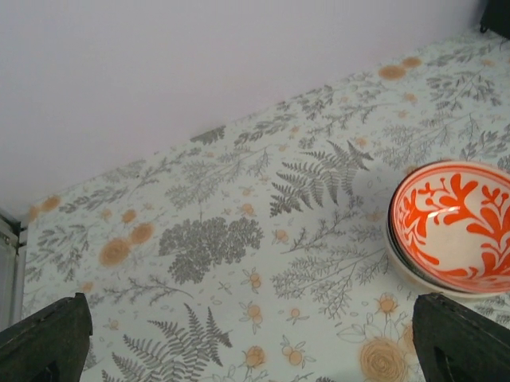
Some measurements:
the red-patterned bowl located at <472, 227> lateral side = right
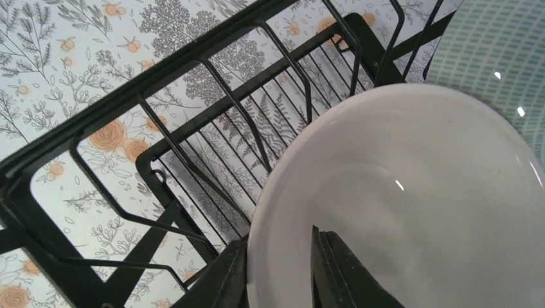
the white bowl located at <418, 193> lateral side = right
